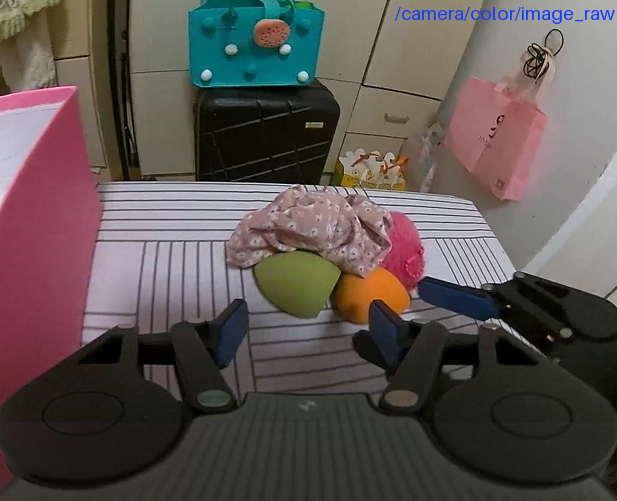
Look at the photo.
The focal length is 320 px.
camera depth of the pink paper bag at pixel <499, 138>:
698 millimeters
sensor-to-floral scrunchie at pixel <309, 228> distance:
171 millimeters
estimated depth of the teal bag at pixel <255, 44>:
572 millimeters
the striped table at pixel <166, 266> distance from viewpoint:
202 millimeters
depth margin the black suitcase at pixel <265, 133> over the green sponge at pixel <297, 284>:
516 millimeters
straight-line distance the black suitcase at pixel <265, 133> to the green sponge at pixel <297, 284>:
599 millimeters
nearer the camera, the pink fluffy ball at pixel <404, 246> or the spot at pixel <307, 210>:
the spot at pixel <307, 210>
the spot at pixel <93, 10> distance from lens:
560 millimeters
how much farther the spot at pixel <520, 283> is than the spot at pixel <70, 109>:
34 millimeters
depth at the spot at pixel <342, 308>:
198 millimeters
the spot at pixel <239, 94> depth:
641 millimeters
